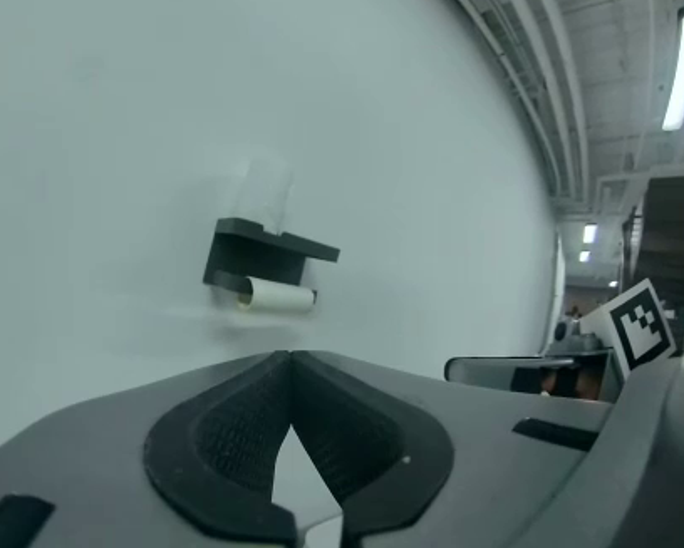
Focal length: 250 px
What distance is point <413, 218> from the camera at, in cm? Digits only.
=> 66.5
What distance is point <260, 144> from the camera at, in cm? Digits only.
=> 35.6
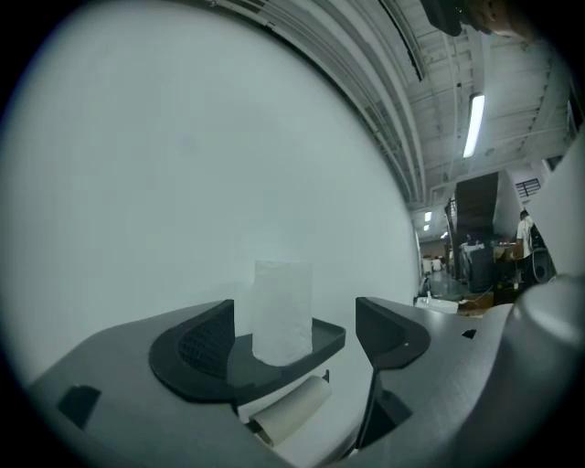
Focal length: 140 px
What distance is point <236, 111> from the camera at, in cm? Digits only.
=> 20.4
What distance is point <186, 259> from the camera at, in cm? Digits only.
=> 13.2
